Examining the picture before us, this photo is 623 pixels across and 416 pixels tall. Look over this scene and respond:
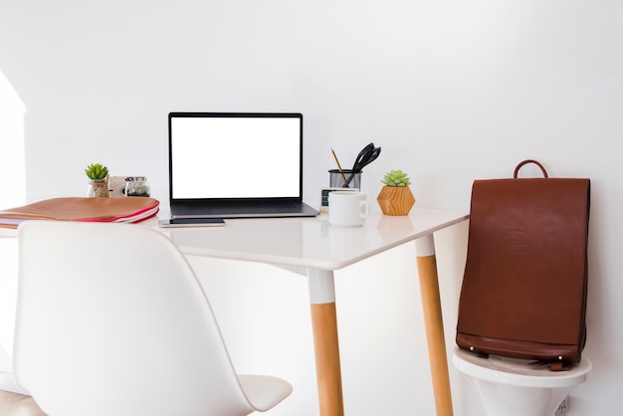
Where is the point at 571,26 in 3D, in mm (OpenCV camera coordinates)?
(580, -405, 1530)

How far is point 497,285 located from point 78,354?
2.93ft

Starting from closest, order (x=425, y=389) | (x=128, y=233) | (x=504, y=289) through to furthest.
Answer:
(x=128, y=233) < (x=504, y=289) < (x=425, y=389)

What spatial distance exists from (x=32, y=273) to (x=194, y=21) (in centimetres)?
123

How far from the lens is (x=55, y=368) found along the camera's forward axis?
1046mm

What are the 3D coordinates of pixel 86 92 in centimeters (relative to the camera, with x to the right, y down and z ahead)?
(-74, -38, 225)

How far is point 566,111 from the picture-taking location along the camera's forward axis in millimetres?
1556

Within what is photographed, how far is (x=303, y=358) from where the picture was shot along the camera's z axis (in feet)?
6.61

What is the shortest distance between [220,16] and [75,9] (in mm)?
572

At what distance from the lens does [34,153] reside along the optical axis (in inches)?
92.9

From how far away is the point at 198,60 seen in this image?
2053 mm

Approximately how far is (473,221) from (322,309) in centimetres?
61

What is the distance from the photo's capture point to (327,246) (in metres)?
1.12

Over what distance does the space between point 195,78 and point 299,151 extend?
1.81ft

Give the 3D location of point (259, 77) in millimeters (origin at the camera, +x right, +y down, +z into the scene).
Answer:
(-150, -375, 1968)

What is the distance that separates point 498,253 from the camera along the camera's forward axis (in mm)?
1519

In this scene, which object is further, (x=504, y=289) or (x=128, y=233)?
(x=504, y=289)

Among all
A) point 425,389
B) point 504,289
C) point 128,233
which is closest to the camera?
point 128,233

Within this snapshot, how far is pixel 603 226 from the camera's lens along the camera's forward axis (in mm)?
1532

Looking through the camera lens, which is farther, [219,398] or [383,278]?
[383,278]

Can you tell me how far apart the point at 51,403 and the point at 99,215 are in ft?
1.38

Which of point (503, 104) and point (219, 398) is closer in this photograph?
point (219, 398)

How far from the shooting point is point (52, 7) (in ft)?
7.51
